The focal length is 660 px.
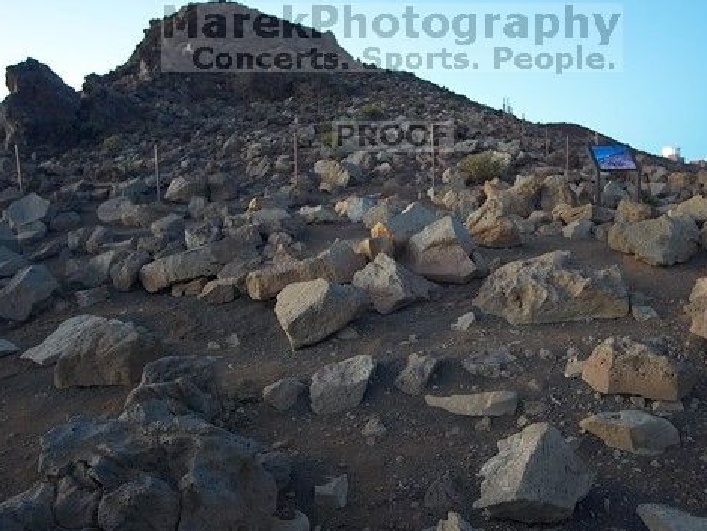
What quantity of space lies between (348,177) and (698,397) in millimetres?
10881

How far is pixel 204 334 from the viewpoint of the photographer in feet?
20.7

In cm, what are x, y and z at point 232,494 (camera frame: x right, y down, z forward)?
(-53, 101, 296)

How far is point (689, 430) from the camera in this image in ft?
12.1

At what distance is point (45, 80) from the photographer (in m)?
25.3

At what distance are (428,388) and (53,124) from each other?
2387 centimetres

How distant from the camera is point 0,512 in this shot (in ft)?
9.34

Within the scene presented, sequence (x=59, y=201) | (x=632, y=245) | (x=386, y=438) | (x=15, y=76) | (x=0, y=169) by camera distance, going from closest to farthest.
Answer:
(x=386, y=438)
(x=632, y=245)
(x=59, y=201)
(x=0, y=169)
(x=15, y=76)

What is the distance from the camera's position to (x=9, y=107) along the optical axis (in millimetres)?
24263

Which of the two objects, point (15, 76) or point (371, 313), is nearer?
point (371, 313)

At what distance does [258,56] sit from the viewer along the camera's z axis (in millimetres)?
33241

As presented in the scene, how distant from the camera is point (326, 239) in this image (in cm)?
905

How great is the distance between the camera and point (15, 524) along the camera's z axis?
280 centimetres

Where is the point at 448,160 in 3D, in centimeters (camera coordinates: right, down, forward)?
(242, -266, 1659)

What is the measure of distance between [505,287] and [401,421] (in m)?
1.90

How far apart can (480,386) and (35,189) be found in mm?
15489

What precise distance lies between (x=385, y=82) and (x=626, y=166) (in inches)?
1019

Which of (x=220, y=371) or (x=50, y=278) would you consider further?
(x=50, y=278)

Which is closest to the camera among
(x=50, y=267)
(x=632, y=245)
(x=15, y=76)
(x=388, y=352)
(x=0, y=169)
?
(x=388, y=352)

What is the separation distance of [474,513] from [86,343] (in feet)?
11.6

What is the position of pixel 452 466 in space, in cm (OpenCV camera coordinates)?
(55, 111, 362)

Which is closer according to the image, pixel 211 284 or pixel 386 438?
pixel 386 438

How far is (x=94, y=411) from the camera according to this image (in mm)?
5001
